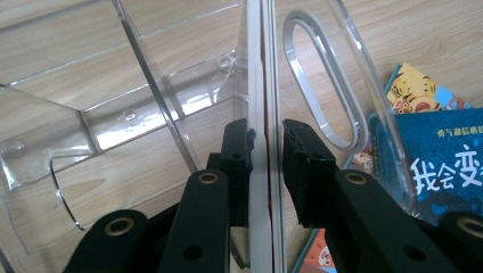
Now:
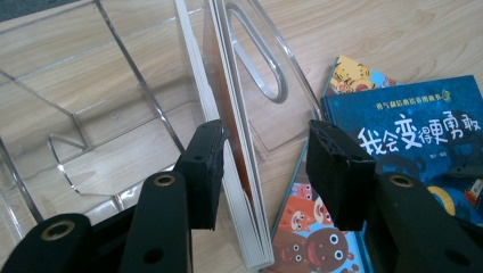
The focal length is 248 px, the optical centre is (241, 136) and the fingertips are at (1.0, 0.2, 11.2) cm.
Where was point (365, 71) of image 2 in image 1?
[430, 85]
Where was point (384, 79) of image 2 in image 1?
[451, 97]
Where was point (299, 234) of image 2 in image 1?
[325, 271]
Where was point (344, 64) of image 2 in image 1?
[407, 75]
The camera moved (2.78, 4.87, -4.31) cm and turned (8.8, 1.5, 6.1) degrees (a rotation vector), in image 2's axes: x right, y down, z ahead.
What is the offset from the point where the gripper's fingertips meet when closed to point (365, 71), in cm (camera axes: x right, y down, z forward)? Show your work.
Same point in image 1: (430, 85)
Lens distortion: small
Corrected for the turn = (430, 85) rotated by (-8.8, -1.5, -6.1) degrees = (411, 106)
Disparity in x = 411 - 365 = 46 px
Pixels from centre = 411 - 241 = 170 px
Depth = (focal length * move right - pixels from centre * move ahead) / disparity = (248 * 2.78 - 170 * (-4.31)) / 46 = (689.44 - (-732.7)) / 46 = 1422.14 / 46 = 30.9 cm
Right of the camera = (x - centre x) * depth / focal length = (365 - 241) * 30.9 / 248 = 15.4 cm
Down from the camera = (y - centre y) * depth / focal length = (71 - 136) * 30.9 / 248 = -8.1 cm
From the fingertips = (right, down, depth) - fingertips = (15.4, -8.1, 30.9) - (1.0, 0.2, 11.2) = (14.4, -8.3, 19.7) cm
Between the fingers? no
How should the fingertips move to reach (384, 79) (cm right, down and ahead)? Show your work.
Same point in image 1: (451, 97)
Lens distortion: small
Corrected for the turn = (451, 97) rotated by (-8.8, -1.5, -6.1) degrees = (433, 115)
Disparity in x = 433 - 384 = 49 px
Pixels from centre = 433 - 241 = 192 px
Depth = (focal length * move right - pixels from centre * move ahead) / disparity = (248 * 2.78 - 192 * (-4.31)) / 49 = (689.44 - (-827.52)) / 49 = 1516.96 / 49 = 31.0 cm
Right of the camera ≈ 18.0 cm
Down from the camera ≈ -7.3 cm
From the fingertips = (right, down, depth) - fingertips = (18.0, -7.3, 31.0) - (1.0, 0.2, 11.2) = (17.0, -7.5, 19.8) cm
Between the fingers? no
